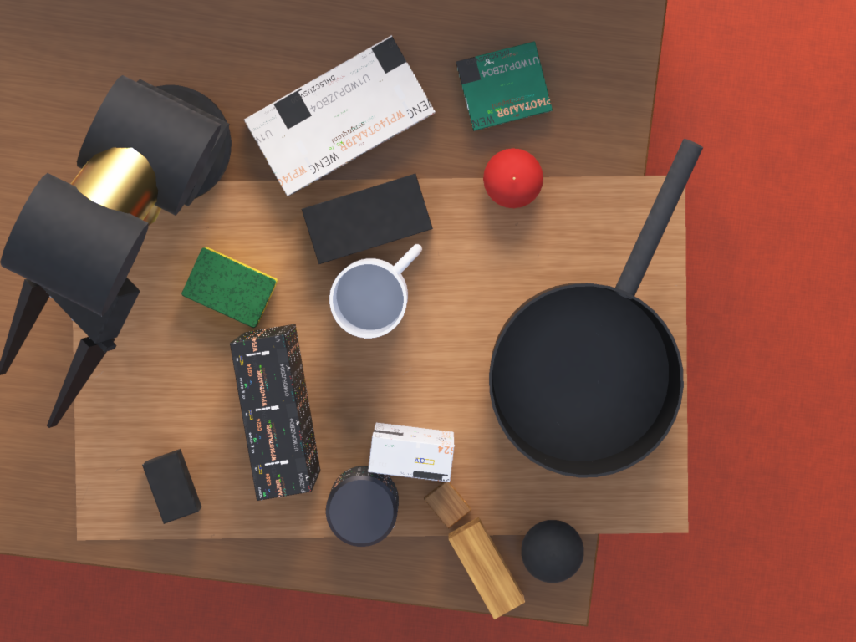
Prompt: Is it more than 6 m from the camera to the box @ [411, 452]?
Response: No.

Prompt: Estimate the real-world distance between the box @ [411, 452] and the can @ [362, 506].
Response: Approx. 0.10 m.

Prompt: For the spot at pixel [785, 87] and the ball @ [552, 551], whose distance to the camera is larger?
Response: The spot at pixel [785, 87].

Prompt: What distance is the can @ [362, 506] from the camera at?
Response: Approx. 2.84 m.

Prompt: Give me the depth of the block @ [447, 503].
Response: Approx. 2.93 m.

Prompt: Estimate how far from the lens the spot at pixel [345, 95] is.
Response: Approx. 2.89 m.

Prompt: So how far away from us is the spot at pixel [231, 174] in this picture?
Response: Approx. 2.94 m.

